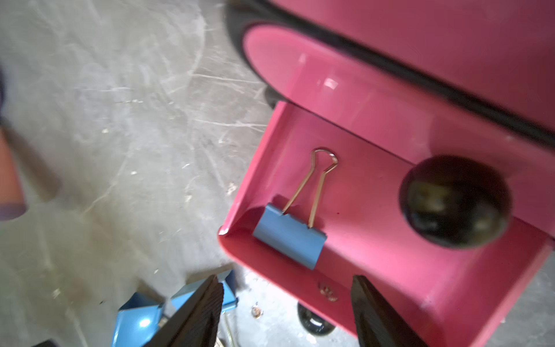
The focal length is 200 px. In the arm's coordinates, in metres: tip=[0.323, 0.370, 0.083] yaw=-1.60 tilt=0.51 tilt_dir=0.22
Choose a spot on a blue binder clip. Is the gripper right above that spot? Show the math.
Blue binder clip: pixel (280, 230)
Spot straight below the gripper: (293, 248)
Gap right in the picture ≈ -0.010 m
Gap up in the picture ≈ 0.012 m
Picture right, in the arm's axes = (cos(yaw), sin(yaw)) = (cos(-1.60), sin(-1.60)) = (-0.029, -1.000)
Picture up, in the arm's axes = (-sin(yaw), cos(yaw)) = (1.000, -0.029)
Move = gap right × picture right + gap up × picture up = -0.010 × (-0.029, -1.000) + 0.012 × (1.000, -0.029) = (0.012, 0.010) m
Target = tip + move = (0.323, 0.370) + (0.012, 0.010) = (0.335, 0.380) m
Length of the move = √(0.012² + 0.010²) = 0.016 m
Lined up (within 0.02 m)? 0.016 < 0.02, so yes
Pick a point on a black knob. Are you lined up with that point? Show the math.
Black knob: pixel (455, 203)
Spot straight below the gripper: (293, 248)
Gap right in the picture ≈ 0.056 m
Gap up in the picture ≈ 0.042 m
Picture right, in the arm's axes = (cos(yaw), sin(yaw)) = (cos(-1.60), sin(-1.60)) = (-0.029, -1.000)
Picture up, in the arm's axes = (-sin(yaw), cos(yaw)) = (1.000, -0.029)
Move = gap right × picture right + gap up × picture up = 0.056 × (-0.029, -1.000) + 0.042 × (1.000, -0.029) = (0.040, -0.057) m
Target = tip + move = (0.323, 0.370) + (0.040, -0.057) = (0.363, 0.313) m
Length of the move = √(0.040² + (-0.057)²) = 0.070 m
Lined up (within 0.02 m)? 0.070 ≥ 0.02, so no
